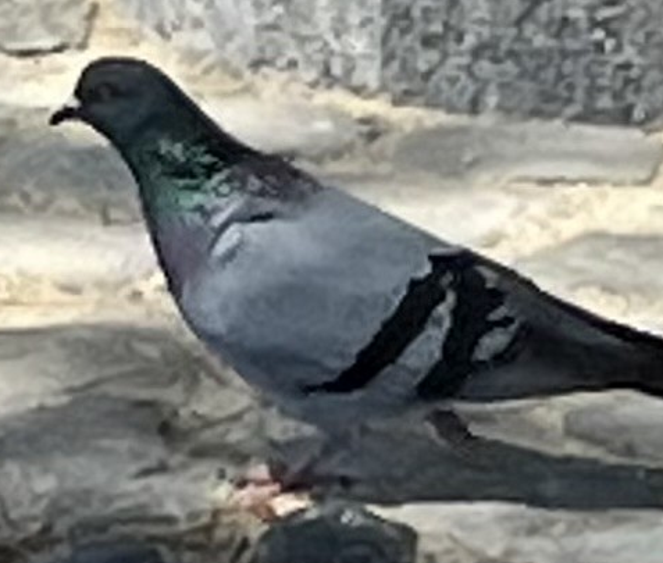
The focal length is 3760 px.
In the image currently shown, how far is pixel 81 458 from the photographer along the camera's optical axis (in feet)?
13.2

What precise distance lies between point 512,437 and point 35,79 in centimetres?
136

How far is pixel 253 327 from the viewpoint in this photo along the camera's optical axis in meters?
3.75

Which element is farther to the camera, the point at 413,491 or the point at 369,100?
the point at 369,100

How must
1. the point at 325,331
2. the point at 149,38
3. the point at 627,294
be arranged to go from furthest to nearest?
the point at 149,38 → the point at 627,294 → the point at 325,331

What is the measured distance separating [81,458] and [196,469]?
0.13 meters

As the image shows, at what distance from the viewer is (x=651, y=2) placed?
5.05m

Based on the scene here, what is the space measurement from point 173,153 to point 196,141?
0.09 feet

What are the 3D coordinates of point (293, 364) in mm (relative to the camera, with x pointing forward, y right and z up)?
(3739, -37, -83)

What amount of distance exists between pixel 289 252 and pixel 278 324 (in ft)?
0.27

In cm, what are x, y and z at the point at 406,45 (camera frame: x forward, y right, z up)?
(512, 10, 32)

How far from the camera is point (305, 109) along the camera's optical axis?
5144 millimetres

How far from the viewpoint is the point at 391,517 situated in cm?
389

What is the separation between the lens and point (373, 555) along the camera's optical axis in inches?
150

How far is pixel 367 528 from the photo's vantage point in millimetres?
3846

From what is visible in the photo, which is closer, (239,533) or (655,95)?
(239,533)

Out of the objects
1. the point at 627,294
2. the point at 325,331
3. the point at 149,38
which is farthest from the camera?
the point at 149,38

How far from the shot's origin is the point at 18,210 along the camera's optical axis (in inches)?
187

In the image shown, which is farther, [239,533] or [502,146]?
[502,146]

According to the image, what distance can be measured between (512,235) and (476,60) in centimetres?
50

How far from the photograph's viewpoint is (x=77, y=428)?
409cm

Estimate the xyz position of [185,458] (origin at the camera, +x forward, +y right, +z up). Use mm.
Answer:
(4018, -156, -188)

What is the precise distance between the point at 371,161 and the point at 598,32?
0.38 metres
